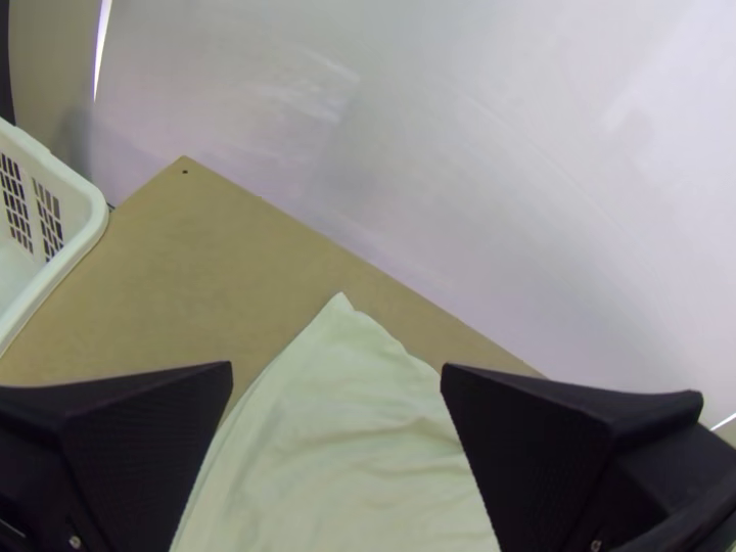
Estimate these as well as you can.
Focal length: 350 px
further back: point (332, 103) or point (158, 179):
Point (332, 103)
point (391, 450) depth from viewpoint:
308 millimeters
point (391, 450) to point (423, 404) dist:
67 millimeters
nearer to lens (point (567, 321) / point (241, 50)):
Point (241, 50)
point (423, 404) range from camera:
355 millimeters
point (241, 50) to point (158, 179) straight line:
216 millimeters
